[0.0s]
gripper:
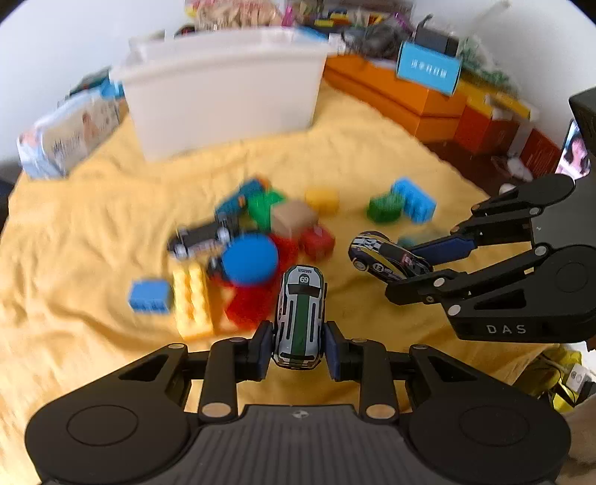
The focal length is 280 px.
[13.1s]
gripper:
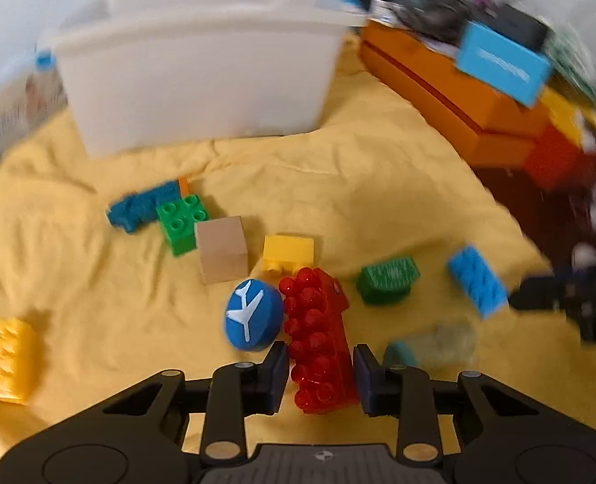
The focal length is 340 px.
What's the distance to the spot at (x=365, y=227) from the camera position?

In this image, the depth of the spot at (x=365, y=227) is roughly 24.9 cm.

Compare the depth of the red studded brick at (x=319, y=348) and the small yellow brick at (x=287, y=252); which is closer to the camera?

In the depth comparison of the red studded brick at (x=319, y=348) and the small yellow brick at (x=287, y=252), the closer one is the red studded brick.

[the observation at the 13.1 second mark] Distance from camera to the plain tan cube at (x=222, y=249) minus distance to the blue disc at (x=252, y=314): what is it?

The range offset of the plain tan cube at (x=222, y=249) beyond the blue disc at (x=252, y=314) is 3.3 cm.

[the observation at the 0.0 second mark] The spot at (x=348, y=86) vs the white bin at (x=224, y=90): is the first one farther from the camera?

yep

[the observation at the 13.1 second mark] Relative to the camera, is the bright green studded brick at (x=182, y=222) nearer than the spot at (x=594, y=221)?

yep

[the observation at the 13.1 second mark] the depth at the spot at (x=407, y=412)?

The estimated depth of the spot at (x=407, y=412) from the camera is 7.0 cm.

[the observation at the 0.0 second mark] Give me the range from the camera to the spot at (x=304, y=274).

The distance between the camera and the spot at (x=304, y=274) comes out to 16.2 cm.

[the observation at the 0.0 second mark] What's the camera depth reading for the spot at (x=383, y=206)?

The camera depth at the spot at (x=383, y=206) is 25.0 cm.

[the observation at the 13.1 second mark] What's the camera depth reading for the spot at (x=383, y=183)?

The distance between the lens and the spot at (x=383, y=183) is 28.6 cm.

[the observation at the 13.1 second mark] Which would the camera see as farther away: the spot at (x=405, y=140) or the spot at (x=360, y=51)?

Seen from the camera, of the spot at (x=405, y=140) and the spot at (x=360, y=51) the further one is the spot at (x=360, y=51).

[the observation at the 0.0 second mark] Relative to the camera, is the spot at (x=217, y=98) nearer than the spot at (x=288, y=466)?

nope

